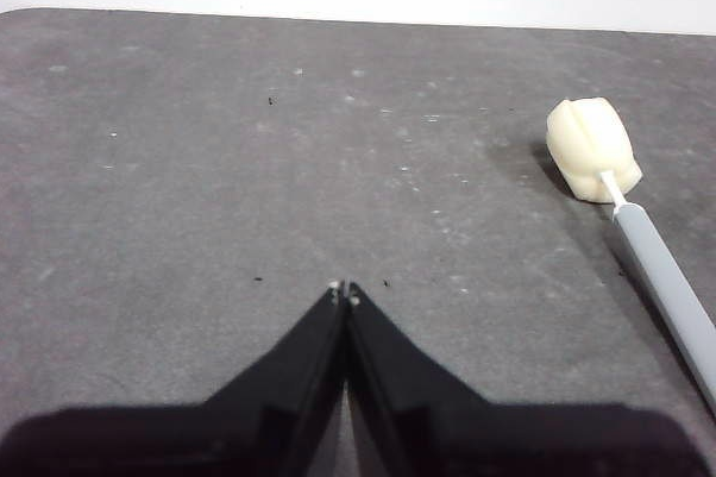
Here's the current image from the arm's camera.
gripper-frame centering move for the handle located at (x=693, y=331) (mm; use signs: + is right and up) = [+176, -90]
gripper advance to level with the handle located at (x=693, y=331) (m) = 0.116
